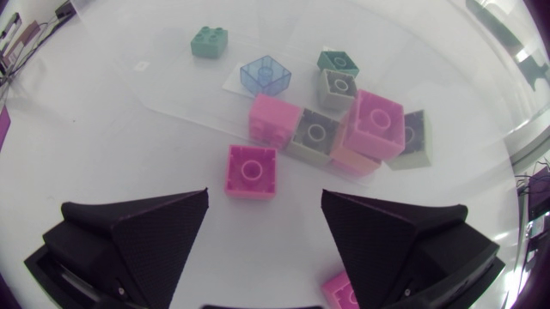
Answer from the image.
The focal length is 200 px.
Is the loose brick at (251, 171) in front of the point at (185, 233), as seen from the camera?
no

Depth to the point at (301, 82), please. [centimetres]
about 18.9 centimetres

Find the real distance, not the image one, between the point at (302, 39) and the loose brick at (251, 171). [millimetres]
about 190 millimetres

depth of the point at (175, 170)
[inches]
about 5.4 inches

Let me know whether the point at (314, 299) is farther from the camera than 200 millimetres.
no

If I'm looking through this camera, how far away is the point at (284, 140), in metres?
about 0.136 metres

